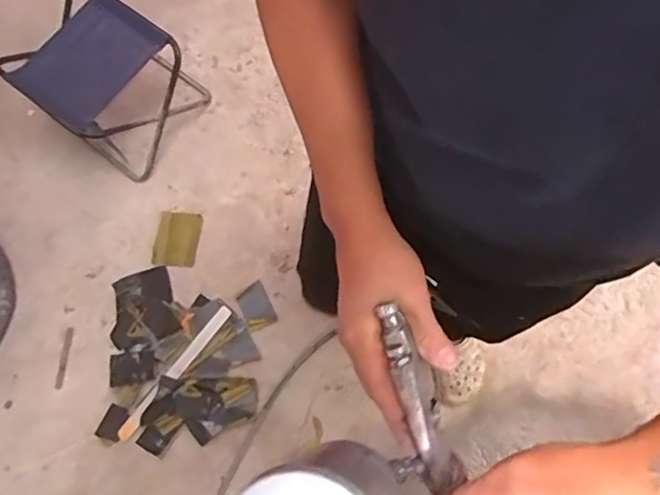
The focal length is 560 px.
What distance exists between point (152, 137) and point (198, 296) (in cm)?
46.7

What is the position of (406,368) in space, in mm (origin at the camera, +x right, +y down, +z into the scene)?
(49, 76, 358)

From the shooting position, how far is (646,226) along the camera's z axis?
29.1 centimetres

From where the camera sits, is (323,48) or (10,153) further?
(10,153)

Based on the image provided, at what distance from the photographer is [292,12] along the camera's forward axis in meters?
0.376

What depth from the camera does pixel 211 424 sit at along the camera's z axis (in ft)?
4.292

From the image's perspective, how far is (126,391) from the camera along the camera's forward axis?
1.362 metres

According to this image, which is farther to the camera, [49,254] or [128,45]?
[49,254]

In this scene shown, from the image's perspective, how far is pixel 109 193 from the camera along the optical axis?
5.135ft

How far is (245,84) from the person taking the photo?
60.36 inches

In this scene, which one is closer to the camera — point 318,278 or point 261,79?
point 318,278

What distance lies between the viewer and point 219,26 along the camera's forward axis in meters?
1.624

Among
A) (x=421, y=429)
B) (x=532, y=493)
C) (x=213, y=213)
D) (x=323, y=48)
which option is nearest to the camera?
(x=532, y=493)

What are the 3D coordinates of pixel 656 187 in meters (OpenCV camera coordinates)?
(0.152, -0.028, 0.248)

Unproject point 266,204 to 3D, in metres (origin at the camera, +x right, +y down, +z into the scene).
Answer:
(-0.159, -0.112, 1.439)

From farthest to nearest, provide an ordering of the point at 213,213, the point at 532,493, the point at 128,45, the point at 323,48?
the point at 213,213, the point at 128,45, the point at 323,48, the point at 532,493

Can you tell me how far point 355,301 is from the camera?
0.396 m

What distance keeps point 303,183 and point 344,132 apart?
1035mm

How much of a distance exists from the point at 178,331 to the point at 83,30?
2.408 ft

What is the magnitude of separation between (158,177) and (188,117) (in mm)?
183

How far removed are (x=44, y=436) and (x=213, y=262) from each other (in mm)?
529

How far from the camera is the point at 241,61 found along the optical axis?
154.1 cm

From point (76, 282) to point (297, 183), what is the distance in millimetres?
603
